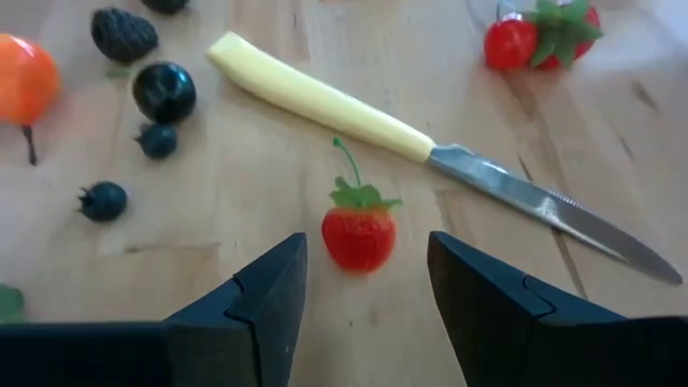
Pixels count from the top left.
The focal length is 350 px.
Q: Where along the depth axis is the red strawberry at pixel [567, 22], counting from the camera?
A: Estimated at 0.16m.
Q: The tiny dark berry at pixel [103, 198] is to the right of the end effector, true?
A: No
Q: gripper pushed 0.03m where it points... still short of the tiny dark berry at pixel [103, 198]?
A: No
Q: can u tell if the red strawberry at pixel [567, 22] is left or right of gripper
A: Right!
Q: Is moving up or moving down in the wrist cam view what aims the gripper at the red strawberry at pixel [567, 22]?
A: Up.
